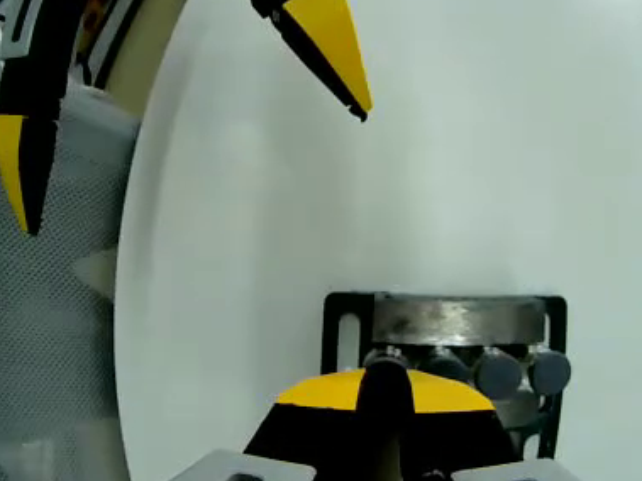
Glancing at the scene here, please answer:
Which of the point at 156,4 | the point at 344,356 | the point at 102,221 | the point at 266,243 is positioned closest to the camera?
the point at 344,356

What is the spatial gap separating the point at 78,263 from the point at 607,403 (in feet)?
1.252

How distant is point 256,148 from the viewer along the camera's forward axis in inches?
9.07

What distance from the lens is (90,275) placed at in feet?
0.801

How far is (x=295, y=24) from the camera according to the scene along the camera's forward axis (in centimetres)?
10.6

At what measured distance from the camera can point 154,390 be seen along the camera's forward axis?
21.9 cm

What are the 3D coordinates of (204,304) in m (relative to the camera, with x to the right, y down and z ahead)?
(-0.075, 0.041, 0.220)

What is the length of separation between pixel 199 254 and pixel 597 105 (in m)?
0.293

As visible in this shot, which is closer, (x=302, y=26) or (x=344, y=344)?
(x=302, y=26)

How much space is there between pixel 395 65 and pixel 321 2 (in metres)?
0.135

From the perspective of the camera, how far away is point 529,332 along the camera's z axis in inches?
5.37

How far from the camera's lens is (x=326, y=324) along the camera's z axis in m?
0.197

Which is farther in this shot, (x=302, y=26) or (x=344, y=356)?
(x=344, y=356)

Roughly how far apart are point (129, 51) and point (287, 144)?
1538 millimetres

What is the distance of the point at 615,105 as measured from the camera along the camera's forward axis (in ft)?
0.595

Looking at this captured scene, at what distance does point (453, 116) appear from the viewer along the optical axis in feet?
0.676

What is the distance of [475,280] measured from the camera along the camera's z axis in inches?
7.40

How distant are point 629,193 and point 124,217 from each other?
360 millimetres

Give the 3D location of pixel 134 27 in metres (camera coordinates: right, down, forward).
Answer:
(-0.914, -0.935, 1.299)

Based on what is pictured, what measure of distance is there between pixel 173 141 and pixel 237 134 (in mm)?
55

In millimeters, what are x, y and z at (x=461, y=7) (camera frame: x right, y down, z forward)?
(103, -179, 219)

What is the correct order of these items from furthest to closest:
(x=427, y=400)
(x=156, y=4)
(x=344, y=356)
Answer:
(x=156, y=4) > (x=344, y=356) > (x=427, y=400)

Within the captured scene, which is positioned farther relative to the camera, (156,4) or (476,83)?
(156,4)
